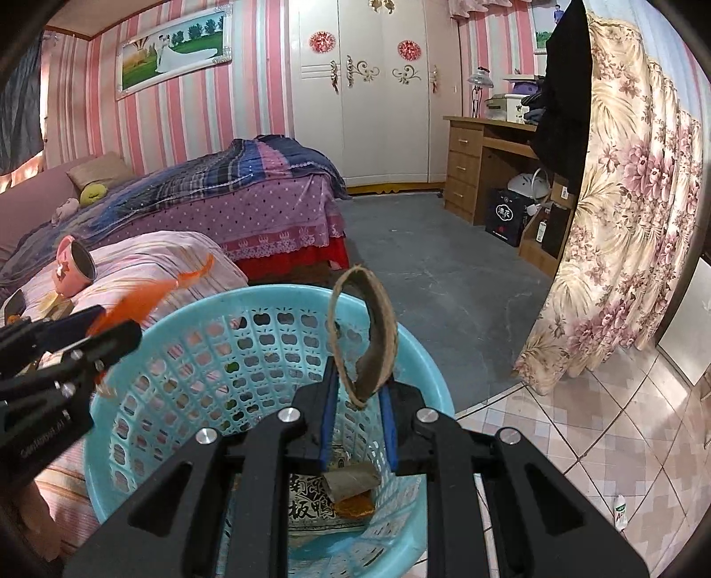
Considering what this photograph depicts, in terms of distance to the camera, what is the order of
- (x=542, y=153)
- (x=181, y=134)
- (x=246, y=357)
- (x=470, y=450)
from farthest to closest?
1. (x=181, y=134)
2. (x=542, y=153)
3. (x=246, y=357)
4. (x=470, y=450)

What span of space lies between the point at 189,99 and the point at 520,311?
10.372ft

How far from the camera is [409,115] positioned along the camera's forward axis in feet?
6.622

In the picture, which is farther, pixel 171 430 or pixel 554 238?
pixel 554 238

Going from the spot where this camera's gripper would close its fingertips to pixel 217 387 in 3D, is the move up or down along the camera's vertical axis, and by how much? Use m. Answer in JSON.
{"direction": "down", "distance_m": 0.062}

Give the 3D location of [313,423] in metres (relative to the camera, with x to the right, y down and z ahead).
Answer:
(-0.013, 0.040, 0.076)

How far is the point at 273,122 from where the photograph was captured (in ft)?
7.427

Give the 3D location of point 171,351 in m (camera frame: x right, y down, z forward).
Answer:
(-0.166, 0.053, 0.200)

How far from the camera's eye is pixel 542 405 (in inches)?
23.09

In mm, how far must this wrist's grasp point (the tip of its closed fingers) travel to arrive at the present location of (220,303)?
161

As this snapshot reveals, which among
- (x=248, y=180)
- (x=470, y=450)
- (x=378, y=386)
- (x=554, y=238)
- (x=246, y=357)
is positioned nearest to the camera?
(x=470, y=450)

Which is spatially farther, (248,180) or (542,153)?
(542,153)

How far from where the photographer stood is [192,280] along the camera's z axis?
389 mm

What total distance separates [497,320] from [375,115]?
1.930 meters

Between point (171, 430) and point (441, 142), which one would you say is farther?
point (441, 142)

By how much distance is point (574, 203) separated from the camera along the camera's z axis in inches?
35.90

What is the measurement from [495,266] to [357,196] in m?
1.433

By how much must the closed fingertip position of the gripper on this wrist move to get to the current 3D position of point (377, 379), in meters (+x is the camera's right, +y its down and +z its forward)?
(0.007, -0.004, -0.030)

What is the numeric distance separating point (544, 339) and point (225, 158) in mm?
1535

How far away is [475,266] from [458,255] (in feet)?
0.410

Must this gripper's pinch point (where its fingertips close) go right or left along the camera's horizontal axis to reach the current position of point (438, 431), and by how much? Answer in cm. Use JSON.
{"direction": "right", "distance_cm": 2.2}

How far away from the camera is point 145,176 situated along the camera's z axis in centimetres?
181.7

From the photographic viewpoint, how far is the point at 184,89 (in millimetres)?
1730

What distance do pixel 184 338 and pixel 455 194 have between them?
201.2cm

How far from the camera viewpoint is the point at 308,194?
83.9 cm

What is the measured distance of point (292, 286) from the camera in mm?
235

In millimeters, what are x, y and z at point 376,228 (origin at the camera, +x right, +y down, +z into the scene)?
(126, -396, 1681)
